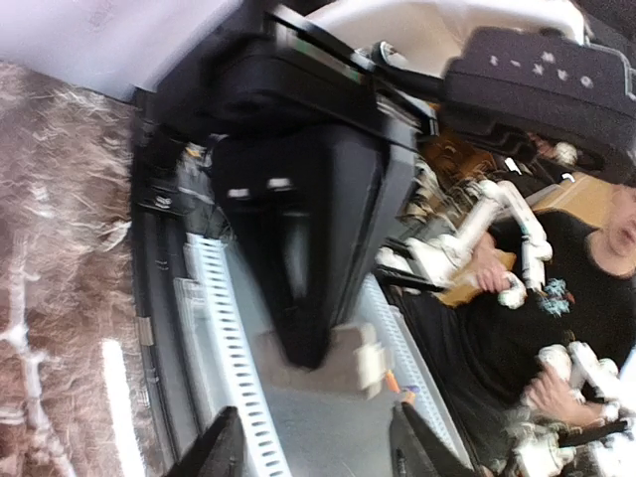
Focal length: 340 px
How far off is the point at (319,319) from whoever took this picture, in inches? 4.0 in
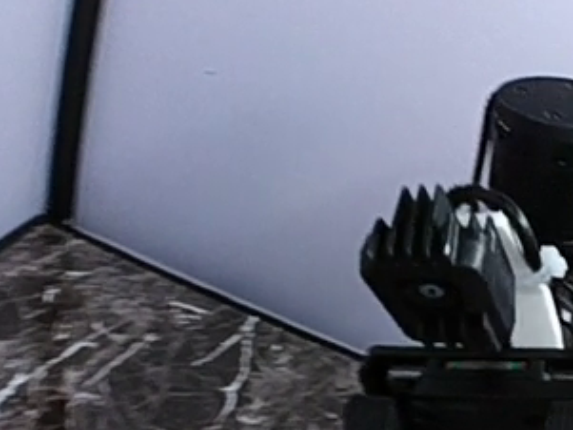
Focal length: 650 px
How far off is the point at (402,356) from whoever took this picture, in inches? 9.3 in
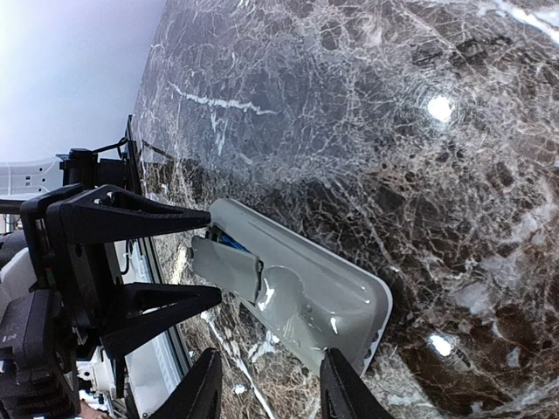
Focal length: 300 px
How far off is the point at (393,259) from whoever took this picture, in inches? 4.1 in
